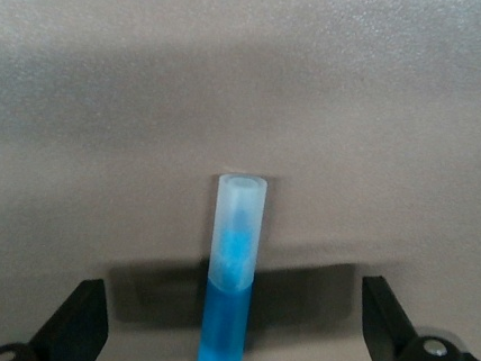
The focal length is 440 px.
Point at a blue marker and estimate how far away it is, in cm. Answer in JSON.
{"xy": [242, 192], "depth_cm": 14.0}
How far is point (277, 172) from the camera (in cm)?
14.5
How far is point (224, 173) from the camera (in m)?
0.14
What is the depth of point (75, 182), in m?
0.14
